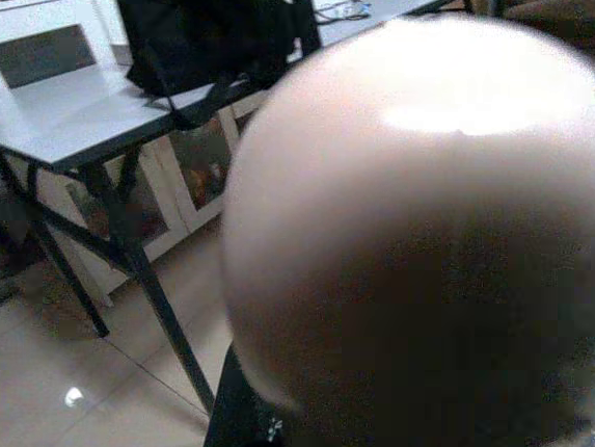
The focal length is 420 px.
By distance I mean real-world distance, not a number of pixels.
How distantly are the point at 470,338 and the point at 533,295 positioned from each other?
1.2cm

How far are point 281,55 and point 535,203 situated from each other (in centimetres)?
57.0

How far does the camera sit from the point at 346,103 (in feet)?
0.235

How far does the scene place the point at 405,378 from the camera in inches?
2.73

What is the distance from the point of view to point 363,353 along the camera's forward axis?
2.71 inches

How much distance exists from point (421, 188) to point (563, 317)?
3.3 cm

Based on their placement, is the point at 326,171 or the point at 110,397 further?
the point at 110,397

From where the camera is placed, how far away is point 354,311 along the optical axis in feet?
0.215

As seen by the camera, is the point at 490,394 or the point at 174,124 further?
the point at 174,124

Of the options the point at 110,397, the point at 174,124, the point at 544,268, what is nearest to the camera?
the point at 544,268

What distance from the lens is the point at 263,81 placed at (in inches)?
23.69

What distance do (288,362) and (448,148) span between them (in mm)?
47

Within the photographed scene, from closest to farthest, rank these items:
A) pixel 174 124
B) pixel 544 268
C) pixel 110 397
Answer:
pixel 544 268 < pixel 174 124 < pixel 110 397

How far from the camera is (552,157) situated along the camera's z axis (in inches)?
2.47

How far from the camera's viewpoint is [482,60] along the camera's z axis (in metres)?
0.071

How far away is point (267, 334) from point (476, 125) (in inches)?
1.96

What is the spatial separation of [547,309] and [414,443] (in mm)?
32

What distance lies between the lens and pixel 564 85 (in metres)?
0.068

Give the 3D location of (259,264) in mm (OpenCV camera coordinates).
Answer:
(-7, 7, 75)

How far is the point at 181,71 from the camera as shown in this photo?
0.598 metres

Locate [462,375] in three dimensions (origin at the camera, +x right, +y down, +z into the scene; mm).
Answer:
(26, 24, 67)

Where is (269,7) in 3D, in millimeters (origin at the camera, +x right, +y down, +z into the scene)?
(-36, -276, 538)
